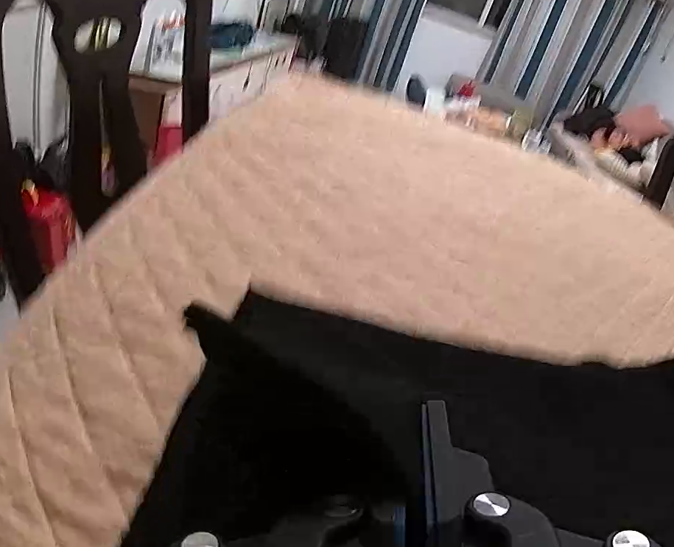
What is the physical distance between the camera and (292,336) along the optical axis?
0.228m

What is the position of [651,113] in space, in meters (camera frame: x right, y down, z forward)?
(2.431, -1.330, 2.802)

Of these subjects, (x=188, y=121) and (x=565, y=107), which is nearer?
(x=188, y=121)

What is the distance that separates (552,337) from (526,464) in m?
0.139

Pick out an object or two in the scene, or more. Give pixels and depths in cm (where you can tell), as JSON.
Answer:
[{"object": "black pants", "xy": [602, 452]}, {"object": "black chair", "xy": [85, 83], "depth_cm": 45.8}]

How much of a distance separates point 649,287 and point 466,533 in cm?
45.6

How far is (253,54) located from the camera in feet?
7.095

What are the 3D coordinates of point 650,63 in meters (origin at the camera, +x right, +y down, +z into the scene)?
(2.952, -2.140, 3.297)

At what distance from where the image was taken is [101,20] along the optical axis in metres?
0.438

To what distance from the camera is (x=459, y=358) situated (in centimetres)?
23.0

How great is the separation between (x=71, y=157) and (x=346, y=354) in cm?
46.9

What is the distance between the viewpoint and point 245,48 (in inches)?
87.09

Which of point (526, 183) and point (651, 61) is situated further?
point (651, 61)

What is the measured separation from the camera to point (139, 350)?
0.197 m

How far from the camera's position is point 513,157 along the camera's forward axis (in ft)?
2.088

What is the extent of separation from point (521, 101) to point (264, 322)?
4.345 m

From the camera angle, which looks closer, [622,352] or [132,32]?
[622,352]

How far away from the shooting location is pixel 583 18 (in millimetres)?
3391
